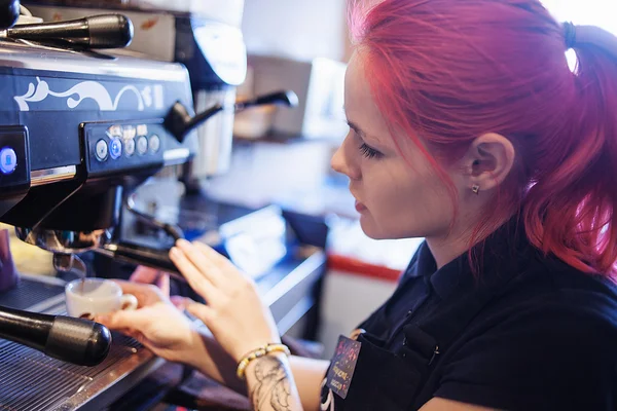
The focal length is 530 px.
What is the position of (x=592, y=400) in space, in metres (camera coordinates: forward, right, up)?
(0.51, 0.27, -0.19)

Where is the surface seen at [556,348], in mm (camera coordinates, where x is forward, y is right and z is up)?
(522, 243, -140)

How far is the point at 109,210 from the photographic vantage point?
71 centimetres

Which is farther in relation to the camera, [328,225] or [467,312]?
[328,225]

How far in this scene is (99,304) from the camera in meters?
0.71

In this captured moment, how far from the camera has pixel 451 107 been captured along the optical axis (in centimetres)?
55

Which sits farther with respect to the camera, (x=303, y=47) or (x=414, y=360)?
(x=303, y=47)

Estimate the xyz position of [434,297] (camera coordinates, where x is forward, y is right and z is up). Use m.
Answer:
(0.70, 0.16, -0.12)

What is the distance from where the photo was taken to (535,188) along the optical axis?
2.01 ft

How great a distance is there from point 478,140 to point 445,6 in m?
0.15

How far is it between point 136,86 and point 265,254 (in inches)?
29.6

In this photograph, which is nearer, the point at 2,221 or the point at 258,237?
the point at 2,221

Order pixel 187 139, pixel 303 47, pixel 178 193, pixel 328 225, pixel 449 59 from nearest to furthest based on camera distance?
pixel 449 59, pixel 187 139, pixel 178 193, pixel 328 225, pixel 303 47

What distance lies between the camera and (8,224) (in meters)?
0.63

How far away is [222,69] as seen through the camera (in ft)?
2.75

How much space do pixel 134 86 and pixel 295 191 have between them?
1.70m

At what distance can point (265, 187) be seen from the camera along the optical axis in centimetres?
203

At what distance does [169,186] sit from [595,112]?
0.90 m

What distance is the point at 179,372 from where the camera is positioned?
0.82 m

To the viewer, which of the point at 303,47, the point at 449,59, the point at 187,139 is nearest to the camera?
the point at 449,59

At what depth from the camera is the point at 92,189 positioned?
0.63m

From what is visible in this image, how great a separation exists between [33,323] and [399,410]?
415 millimetres

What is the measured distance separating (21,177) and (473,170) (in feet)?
1.52
